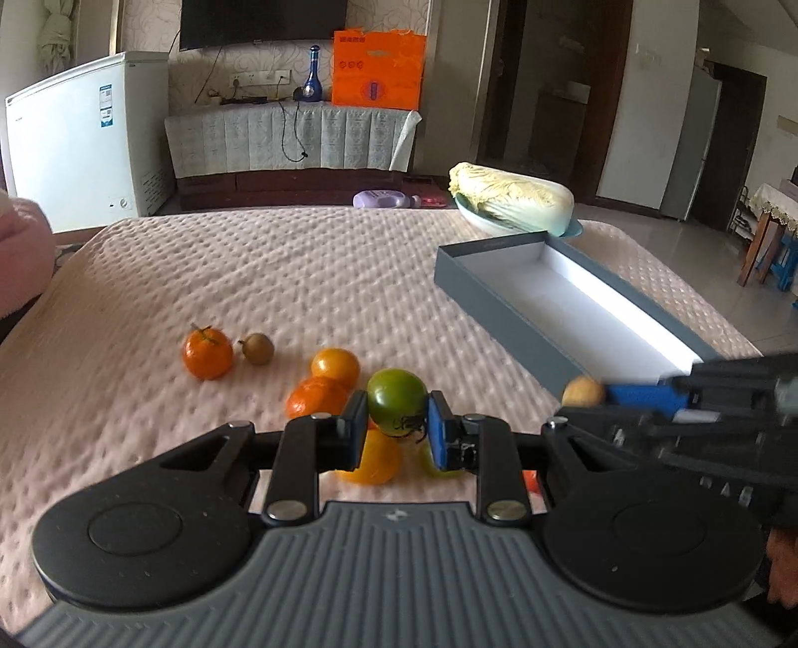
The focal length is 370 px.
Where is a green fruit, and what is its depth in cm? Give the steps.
Position in the image: (397, 409)
Opposite edges: (397, 368), (397, 437)
Span in the image = 437 - 368 = 69 px
True span: about 2.9 cm
Depth = focal length * true span / span in the image = 370 * 2.9 / 69 = 15.6 cm
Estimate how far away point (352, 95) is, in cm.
149.1
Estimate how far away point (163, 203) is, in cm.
163.8
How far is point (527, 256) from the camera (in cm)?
44.1
